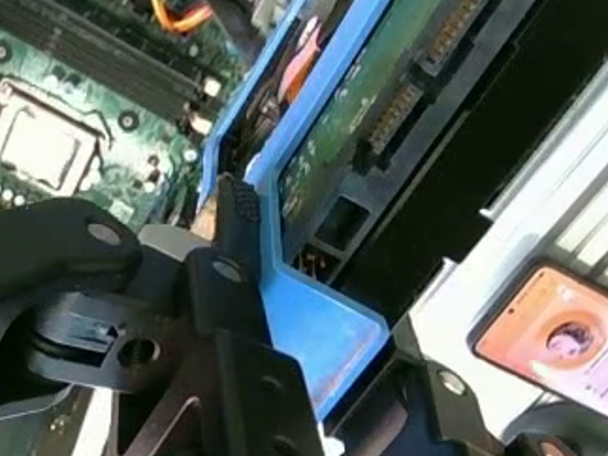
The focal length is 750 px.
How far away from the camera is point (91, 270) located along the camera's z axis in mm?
102

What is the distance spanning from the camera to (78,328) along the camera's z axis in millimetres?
105

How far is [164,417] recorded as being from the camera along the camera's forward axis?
0.095m

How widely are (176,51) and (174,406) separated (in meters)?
0.322

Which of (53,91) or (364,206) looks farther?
(53,91)

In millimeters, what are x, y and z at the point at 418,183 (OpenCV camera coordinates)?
(20, -7, 133)

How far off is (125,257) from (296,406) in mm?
37

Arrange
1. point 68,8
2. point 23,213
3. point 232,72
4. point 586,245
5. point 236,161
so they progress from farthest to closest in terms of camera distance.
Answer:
point 586,245 → point 232,72 → point 68,8 → point 236,161 → point 23,213

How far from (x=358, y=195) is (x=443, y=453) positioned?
50 millimetres

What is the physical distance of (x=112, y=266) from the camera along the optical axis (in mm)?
105

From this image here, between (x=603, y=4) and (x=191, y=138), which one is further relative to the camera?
(x=191, y=138)

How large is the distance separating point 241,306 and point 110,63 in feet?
1.025

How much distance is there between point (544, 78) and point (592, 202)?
36.2 centimetres

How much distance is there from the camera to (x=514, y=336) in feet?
1.577

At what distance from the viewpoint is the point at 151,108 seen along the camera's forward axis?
40.2 cm

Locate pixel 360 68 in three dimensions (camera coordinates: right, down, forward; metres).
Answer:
(0.010, -0.029, 0.144)

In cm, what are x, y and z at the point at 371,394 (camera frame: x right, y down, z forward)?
(1.2, 3.0, 13.3)

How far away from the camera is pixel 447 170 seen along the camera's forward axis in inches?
5.17

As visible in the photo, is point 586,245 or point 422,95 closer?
point 422,95

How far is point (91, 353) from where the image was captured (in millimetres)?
106

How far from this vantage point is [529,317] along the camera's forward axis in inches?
18.73

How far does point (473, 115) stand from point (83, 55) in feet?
1.005

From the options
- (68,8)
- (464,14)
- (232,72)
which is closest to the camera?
(464,14)
